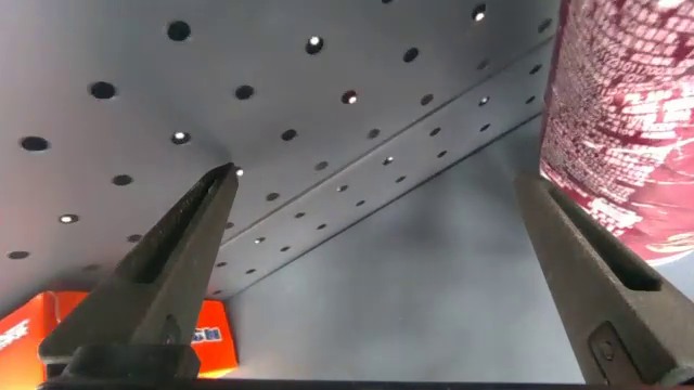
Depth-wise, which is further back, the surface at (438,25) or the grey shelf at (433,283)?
the grey shelf at (433,283)

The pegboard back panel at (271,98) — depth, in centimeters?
roughly 11 cm

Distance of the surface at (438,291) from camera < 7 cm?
nope

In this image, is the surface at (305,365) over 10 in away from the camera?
nope

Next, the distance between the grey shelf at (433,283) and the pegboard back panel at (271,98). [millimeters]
roughly 122 mm

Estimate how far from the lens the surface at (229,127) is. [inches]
roughly 4 in

